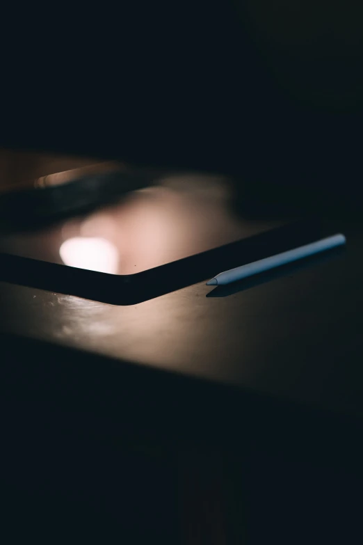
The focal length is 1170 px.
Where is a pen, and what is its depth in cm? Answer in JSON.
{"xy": [276, 261], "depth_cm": 92.2}
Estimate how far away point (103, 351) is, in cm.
78.2
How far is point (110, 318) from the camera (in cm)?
83.7
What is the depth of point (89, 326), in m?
0.825
